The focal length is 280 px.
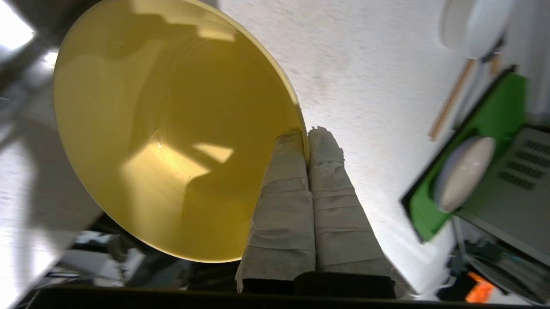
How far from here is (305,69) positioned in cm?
32.1

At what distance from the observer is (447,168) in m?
0.575

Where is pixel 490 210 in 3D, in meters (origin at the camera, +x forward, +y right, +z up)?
(0.673, 0.527, -0.135)

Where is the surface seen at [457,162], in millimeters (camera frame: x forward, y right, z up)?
(566, 372, -14)

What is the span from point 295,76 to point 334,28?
0.072 metres

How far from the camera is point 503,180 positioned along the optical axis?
68.1cm

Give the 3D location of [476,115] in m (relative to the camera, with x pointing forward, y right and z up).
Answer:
(0.580, 0.423, 0.085)

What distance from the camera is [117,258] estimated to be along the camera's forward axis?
309 mm

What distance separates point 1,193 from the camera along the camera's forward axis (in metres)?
0.237

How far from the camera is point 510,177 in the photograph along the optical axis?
676 mm

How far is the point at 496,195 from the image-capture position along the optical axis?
67.9 centimetres

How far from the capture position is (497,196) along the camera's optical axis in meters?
0.677

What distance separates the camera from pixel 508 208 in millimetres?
654

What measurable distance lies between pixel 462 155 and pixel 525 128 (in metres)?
0.289
